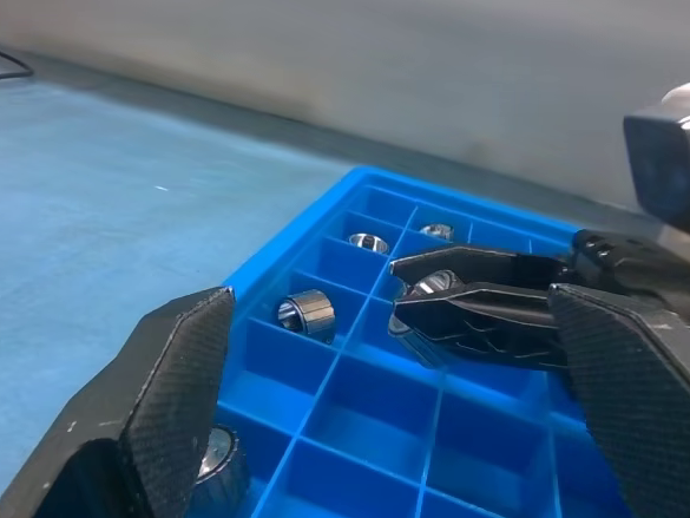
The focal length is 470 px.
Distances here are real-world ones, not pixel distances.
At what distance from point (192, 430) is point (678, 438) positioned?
0.075m

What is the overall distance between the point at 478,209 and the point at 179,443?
14.72 inches

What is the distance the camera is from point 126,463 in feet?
0.196

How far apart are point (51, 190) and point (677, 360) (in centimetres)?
46.2

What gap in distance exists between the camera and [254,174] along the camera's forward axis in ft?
1.692

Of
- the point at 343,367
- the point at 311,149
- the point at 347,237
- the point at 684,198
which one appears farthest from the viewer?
the point at 311,149

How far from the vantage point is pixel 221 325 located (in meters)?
0.095

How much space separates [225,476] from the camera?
6.52 inches

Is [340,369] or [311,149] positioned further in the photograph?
[311,149]

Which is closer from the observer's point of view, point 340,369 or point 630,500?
point 630,500

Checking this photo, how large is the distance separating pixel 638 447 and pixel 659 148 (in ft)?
0.407

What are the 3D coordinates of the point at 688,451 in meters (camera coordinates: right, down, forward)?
(0.048, 0.027, 0.063)

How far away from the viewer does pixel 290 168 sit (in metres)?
0.554

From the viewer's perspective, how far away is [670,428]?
6.7cm

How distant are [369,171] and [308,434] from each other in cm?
27.5

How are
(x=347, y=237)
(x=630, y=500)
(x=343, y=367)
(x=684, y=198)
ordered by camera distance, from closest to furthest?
(x=630, y=500)
(x=684, y=198)
(x=343, y=367)
(x=347, y=237)

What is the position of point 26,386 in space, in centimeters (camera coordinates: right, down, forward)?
(-15.3, 6.2, 21.6)

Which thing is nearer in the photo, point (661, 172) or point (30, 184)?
point (661, 172)

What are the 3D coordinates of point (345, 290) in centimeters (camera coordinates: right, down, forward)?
(0.0, 1.9, 27.6)

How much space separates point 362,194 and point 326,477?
0.273 metres

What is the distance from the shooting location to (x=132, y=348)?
7.2 centimetres

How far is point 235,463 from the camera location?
17.1 cm

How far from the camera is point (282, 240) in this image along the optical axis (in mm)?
286
